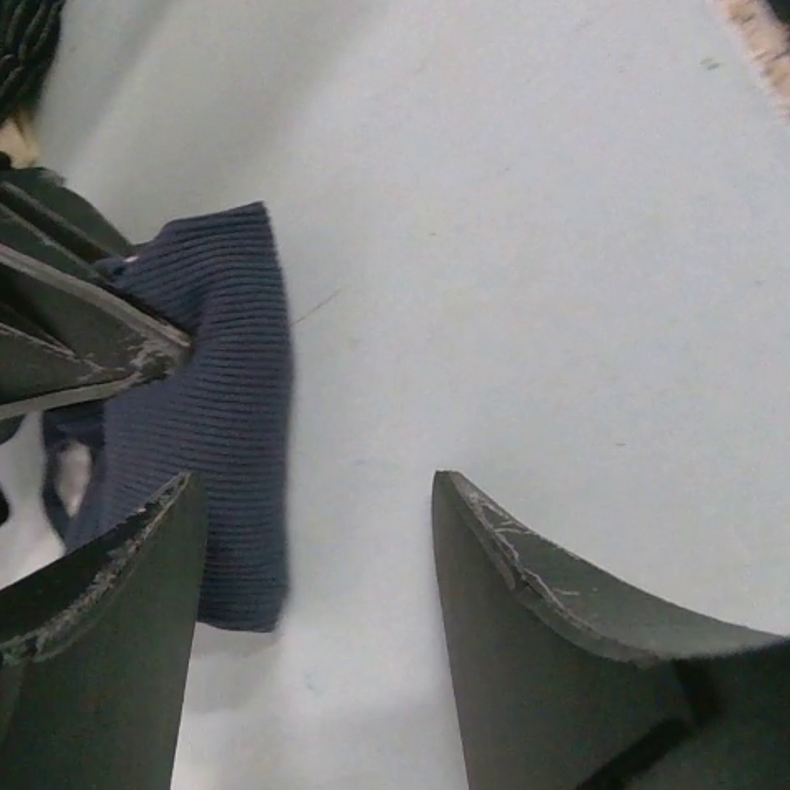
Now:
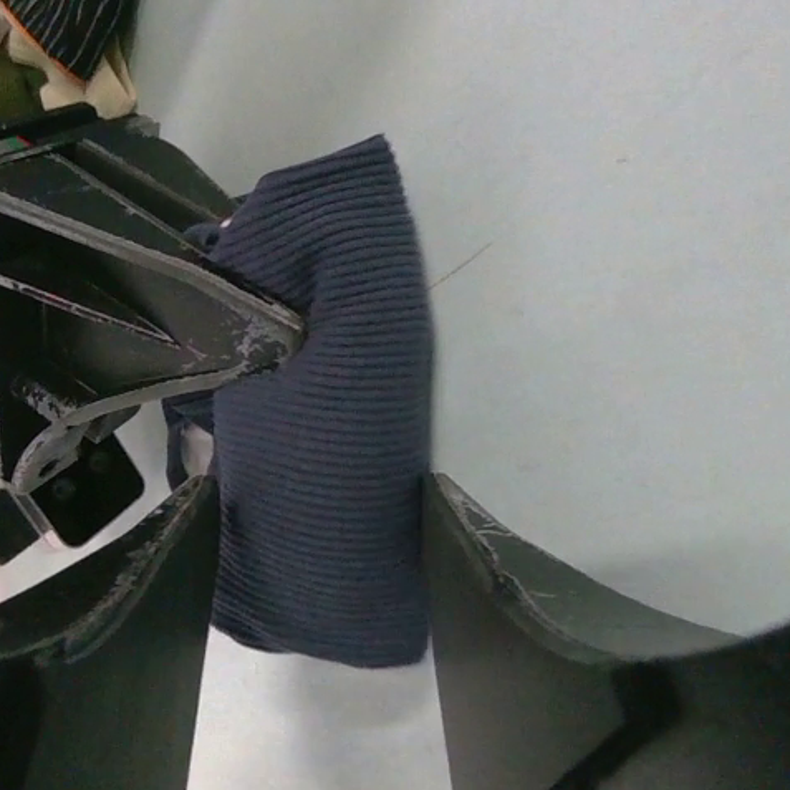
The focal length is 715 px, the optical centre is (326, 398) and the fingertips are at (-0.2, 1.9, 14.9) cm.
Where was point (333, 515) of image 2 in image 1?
[213, 505]
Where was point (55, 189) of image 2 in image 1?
out of view
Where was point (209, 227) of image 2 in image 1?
[115, 261]
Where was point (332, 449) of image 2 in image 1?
[210, 445]
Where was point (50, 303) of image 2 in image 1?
out of view
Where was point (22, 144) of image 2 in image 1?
out of view
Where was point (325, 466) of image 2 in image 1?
[204, 461]
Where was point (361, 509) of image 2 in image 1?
[229, 499]
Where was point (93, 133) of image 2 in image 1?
[12, 177]
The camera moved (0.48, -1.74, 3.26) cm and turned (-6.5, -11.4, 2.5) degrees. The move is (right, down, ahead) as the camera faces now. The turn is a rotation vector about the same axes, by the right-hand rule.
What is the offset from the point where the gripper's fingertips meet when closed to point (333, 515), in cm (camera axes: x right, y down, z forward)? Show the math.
In image 1: (213, 505)
Lens distortion: small
With the camera's turn undone = (213, 505) rotated by (6.5, 11.4, -2.5) degrees = (360, 424)
Disparity in y = 424 - 515 = -91 px
Pixels from centre = 424 - 398 = 26 px
Depth = (focal length * move down - pixels from centre * move ahead) / disparity = (715 * (-1.74) - 26 * 3.26) / (-91) = (-1244.1 - 84.76) / (-91) = -1328.86 / (-91) = 14.6 cm
Right of the camera = (x - centre x) * depth / focal length = (333 - 326) * 14.6 / 715 = 0.1 cm
Down from the camera = (y - centre y) * depth / focal length = (515 - 398) * 14.6 / 715 = 2.4 cm
From the fingertips = (right, down, depth) - fingertips = (0.1, 2.4, 14.6) - (-0.2, 1.9, 14.9) = (0.3, 0.5, -0.3) cm
Between the fingers? yes
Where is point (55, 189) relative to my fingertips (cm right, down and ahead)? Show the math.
In image 1: out of view, so can't triangulate
Depth by eye ≈ 15.4 cm
Right of the camera = (x - centre x) * depth / focal length = (55 - 326) * 15.4 / 715 = -5.8 cm
Down from the camera = (y - centre y) * depth / focal length = (189 - 398) * 15.4 / 715 = -4.5 cm
From the fingertips = (right, down, depth) - fingertips = (-5.8, -4.5, 15.4) - (-0.2, 1.9, 14.9) = (-5.6, -6.4, 0.5) cm
Between the fingers? no
